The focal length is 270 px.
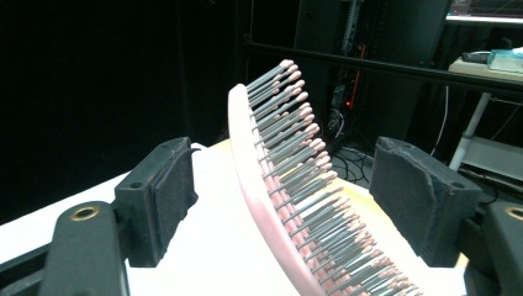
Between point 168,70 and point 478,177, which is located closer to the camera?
point 168,70

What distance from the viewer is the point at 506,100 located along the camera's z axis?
47.03 inches

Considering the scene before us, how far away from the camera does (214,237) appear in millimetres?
292

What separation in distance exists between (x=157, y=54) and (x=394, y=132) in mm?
1270

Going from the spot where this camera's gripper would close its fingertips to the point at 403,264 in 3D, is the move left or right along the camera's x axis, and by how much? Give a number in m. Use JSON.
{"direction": "right", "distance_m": 0.135}

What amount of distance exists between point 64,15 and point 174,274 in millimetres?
933

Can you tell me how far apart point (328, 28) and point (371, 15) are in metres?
0.48

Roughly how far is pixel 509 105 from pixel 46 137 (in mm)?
1860

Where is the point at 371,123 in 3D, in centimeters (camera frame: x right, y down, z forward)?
(70.5, -15.1, 170.0)

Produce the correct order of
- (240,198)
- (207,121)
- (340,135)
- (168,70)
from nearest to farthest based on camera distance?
1. (240,198)
2. (168,70)
3. (207,121)
4. (340,135)

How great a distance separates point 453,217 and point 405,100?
60.28 inches

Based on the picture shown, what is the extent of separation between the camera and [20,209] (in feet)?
2.95

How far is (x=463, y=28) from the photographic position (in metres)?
1.47

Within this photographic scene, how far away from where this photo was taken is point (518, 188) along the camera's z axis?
5.004 feet

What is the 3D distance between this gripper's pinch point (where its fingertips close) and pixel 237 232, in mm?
209

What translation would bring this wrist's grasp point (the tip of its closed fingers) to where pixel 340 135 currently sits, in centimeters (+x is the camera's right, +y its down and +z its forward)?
(54.8, -9.5, 175.1)

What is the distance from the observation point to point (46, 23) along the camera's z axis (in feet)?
2.59

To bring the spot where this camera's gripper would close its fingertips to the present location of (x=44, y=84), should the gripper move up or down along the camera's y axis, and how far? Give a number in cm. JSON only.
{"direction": "up", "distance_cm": 20.5}

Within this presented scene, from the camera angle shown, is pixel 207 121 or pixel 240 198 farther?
pixel 207 121

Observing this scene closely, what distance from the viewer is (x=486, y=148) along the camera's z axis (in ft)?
4.20

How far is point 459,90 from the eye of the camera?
4.155ft

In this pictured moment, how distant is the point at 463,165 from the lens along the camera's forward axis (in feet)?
5.48

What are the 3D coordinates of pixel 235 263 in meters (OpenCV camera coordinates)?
(-0.024, 0.114, 0.263)

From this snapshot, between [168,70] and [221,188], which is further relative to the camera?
[168,70]

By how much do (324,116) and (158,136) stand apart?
41.72 inches

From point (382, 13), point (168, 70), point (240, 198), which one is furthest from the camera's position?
point (382, 13)

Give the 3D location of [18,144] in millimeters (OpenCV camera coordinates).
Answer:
(-758, -9, 835)
